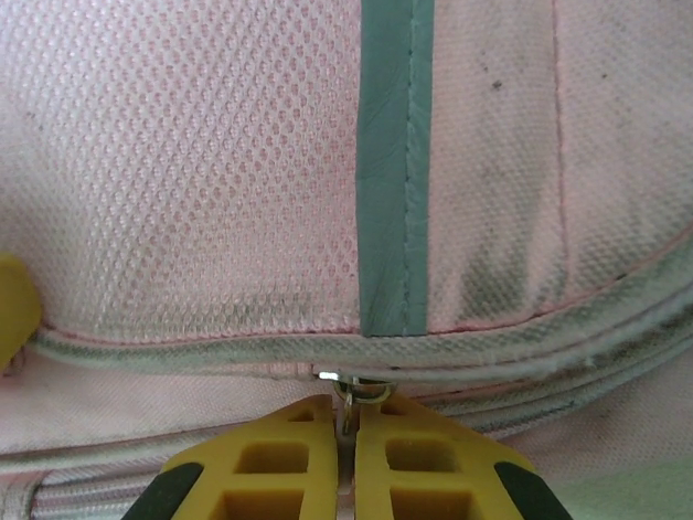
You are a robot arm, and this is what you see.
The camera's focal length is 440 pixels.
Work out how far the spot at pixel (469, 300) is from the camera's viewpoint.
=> I'd estimate 8.2 centimeters.
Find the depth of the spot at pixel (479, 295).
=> I'd estimate 8.1 centimeters.
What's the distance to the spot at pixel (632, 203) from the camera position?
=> Close to 7.7 centimeters.
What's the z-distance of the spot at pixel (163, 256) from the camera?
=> Its depth is about 8.4 centimeters.
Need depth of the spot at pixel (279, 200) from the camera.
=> I'd estimate 8.1 centimeters.
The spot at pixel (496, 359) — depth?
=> 7.9 centimeters from the camera.
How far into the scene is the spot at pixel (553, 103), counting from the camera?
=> I'd say 7.8 centimeters.
